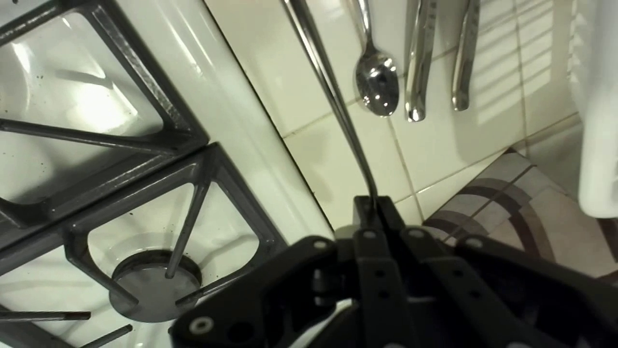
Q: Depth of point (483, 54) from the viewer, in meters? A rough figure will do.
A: The camera is 0.27 meters from point (483, 54).
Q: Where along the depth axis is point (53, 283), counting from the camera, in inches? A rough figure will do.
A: It's about 13 inches away.
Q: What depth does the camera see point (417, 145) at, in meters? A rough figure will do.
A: The camera is 0.30 meters from point (417, 145).
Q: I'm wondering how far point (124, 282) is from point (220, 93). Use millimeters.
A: Roughly 203 millimeters.
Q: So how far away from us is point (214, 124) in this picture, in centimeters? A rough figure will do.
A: Depth: 26 centimeters.
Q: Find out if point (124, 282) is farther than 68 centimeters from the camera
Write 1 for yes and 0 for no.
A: 0
